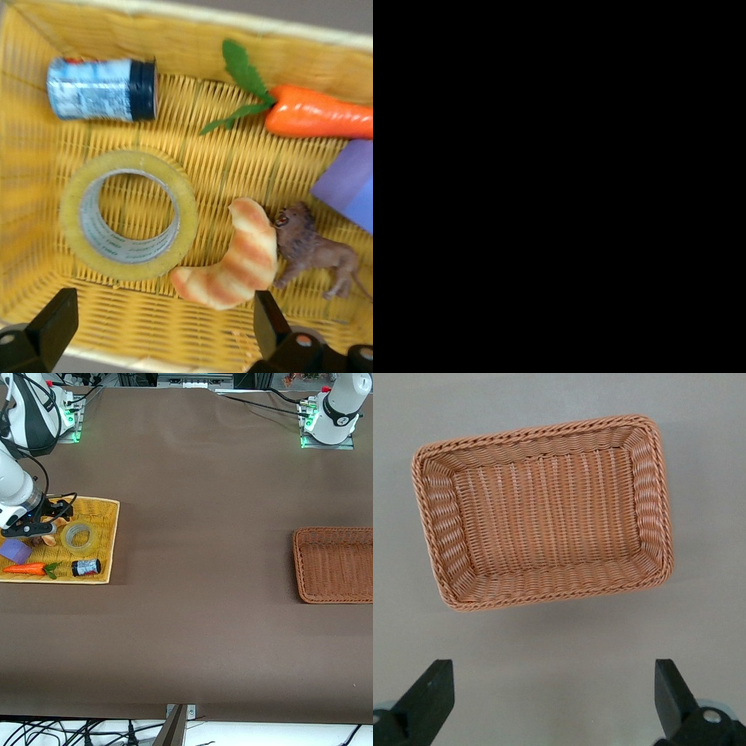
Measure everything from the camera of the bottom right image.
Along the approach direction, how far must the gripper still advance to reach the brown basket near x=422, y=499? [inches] Estimated 12.3 inches.
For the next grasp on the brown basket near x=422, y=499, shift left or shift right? Hmm, left.
